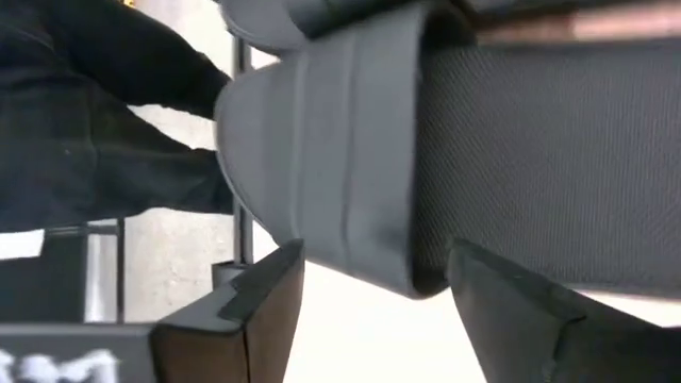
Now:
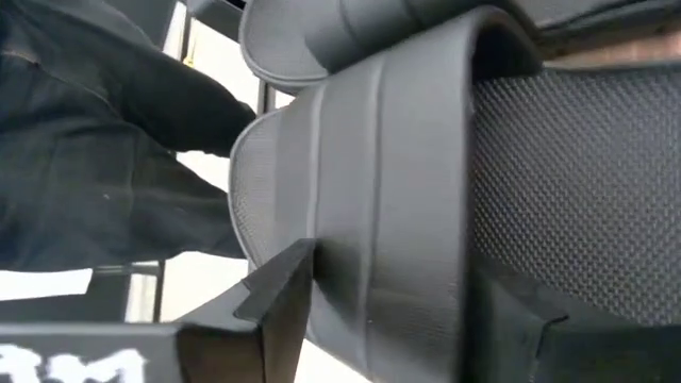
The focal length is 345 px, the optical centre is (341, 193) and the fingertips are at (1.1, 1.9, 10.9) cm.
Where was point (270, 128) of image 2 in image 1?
[255, 92]
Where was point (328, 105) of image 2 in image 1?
[310, 76]
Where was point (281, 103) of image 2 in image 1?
[259, 62]
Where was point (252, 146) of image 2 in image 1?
[237, 109]
